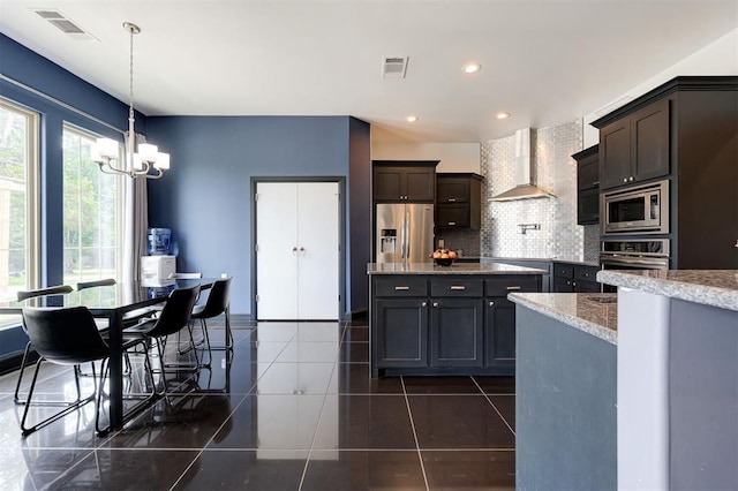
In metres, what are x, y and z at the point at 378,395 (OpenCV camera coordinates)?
(0.07, 1.14, 2.51)

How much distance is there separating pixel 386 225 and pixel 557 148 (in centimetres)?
296

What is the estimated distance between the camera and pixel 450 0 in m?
2.47

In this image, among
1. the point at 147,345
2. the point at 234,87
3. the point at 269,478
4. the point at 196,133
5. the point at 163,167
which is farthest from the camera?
the point at 196,133

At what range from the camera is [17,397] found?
7.94 ft

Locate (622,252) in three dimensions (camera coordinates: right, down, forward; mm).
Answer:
(2408, 71, 3139)

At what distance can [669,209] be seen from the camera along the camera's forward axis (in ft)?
8.70

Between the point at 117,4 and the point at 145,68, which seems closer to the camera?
the point at 117,4

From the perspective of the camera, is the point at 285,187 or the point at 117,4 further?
the point at 285,187

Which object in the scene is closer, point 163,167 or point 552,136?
point 163,167

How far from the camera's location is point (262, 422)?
6.98ft

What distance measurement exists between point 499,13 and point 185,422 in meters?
3.74

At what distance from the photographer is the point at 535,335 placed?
4.07 ft

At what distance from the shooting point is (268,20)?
8.84 feet

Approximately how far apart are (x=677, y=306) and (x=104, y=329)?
11.2ft

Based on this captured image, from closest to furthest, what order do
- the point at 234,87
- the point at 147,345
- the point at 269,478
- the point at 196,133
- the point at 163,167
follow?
the point at 269,478 → the point at 147,345 → the point at 163,167 → the point at 234,87 → the point at 196,133

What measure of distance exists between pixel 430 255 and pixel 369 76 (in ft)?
9.50

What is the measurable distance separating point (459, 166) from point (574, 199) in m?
2.10

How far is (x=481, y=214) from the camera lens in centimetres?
622

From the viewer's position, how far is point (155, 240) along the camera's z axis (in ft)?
15.1

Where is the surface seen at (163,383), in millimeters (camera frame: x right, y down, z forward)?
(-1557, 1042, 2496)

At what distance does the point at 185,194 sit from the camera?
16.0ft

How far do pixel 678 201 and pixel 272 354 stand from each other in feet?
12.6
